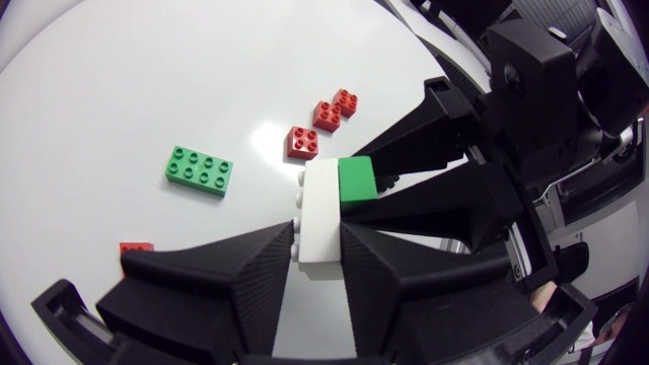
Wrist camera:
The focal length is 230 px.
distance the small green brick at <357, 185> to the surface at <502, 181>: 7.6 cm
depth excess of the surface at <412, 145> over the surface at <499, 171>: 5.0 cm
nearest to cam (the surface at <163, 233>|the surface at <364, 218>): the surface at <364, 218>
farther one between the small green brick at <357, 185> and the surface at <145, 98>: the surface at <145, 98>
